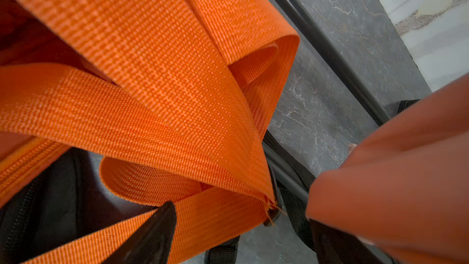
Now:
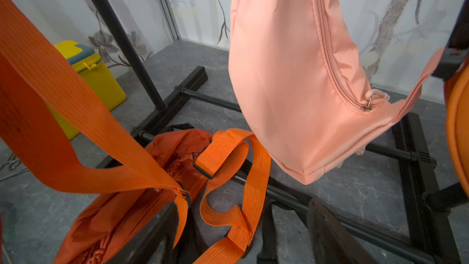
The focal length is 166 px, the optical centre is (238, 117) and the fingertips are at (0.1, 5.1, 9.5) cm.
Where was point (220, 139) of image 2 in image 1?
out of view
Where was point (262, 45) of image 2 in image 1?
out of view
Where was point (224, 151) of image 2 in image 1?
[219, 50]
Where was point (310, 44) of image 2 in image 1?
out of view
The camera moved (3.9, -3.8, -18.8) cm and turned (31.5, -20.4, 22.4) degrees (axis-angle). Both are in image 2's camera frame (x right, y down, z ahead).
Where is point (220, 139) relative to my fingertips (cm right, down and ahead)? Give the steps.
Match in image 1: out of view, so can't triangulate
Estimated depth ≈ 28.6 cm
Right of the camera ≈ -3.2 cm
Down from the camera ≈ 3.4 cm
Offset = (right, down, depth) - fingertips = (-3.2, 3.4, 28.6) - (0.1, 5.1, 9.5) = (-3.3, -1.7, 19.1) cm
Is that point where the fingertips would close? no
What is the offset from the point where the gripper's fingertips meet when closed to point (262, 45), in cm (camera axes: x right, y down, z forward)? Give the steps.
Match in image 1: out of view, so can't triangulate
Estimated depth ≈ 17.6 cm
Right of the camera ≈ 2.5 cm
Down from the camera ≈ -7.1 cm
Offset = (right, down, depth) - fingertips = (2.5, -7.1, 17.6) - (0.1, 5.1, 9.5) = (2.4, -12.2, 8.1) cm
Is that point where the fingertips would close? no
